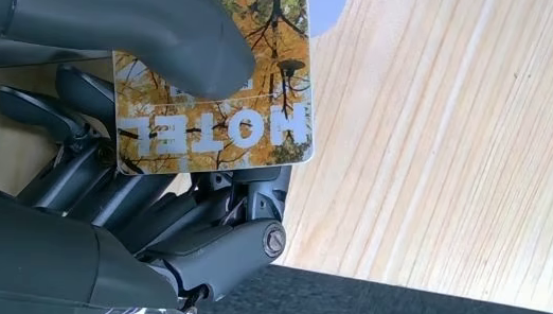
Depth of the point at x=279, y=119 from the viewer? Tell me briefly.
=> The camera is 124 mm from the point at x=279, y=119.
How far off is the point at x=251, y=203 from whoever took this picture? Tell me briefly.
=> Depth: 134 mm.
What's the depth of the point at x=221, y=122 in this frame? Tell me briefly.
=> Depth: 124 mm.
